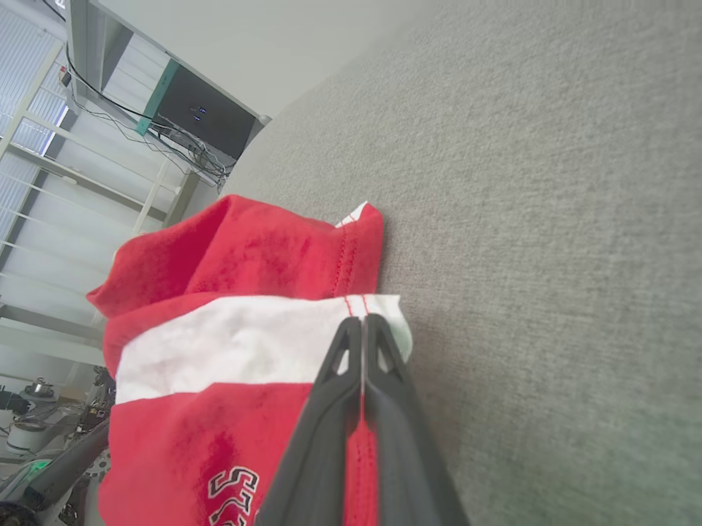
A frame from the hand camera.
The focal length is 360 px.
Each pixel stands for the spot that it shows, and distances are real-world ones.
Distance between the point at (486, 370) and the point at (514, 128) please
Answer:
About 95 mm.
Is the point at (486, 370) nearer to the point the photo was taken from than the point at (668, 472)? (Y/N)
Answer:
N.
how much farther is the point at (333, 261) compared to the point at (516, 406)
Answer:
About 47 mm.
